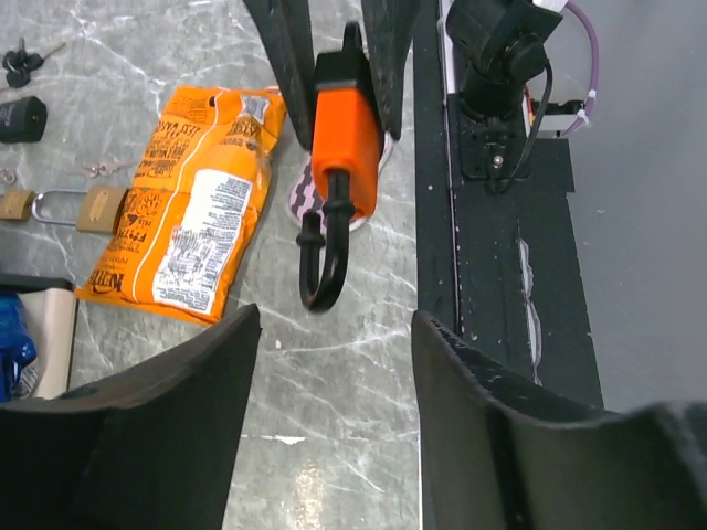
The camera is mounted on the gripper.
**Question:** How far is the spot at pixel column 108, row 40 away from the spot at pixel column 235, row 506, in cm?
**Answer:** 61.2 cm or so.

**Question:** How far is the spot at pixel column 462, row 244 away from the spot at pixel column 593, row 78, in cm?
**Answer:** 25.3 cm or so.

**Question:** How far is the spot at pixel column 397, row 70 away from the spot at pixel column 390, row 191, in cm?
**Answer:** 33.3 cm or so.

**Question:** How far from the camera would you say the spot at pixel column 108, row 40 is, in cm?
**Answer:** 59.0 cm or so.

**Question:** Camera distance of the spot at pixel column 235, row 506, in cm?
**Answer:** I'd estimate 37.3 cm.

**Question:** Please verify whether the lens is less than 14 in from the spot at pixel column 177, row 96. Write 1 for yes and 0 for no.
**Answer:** 0

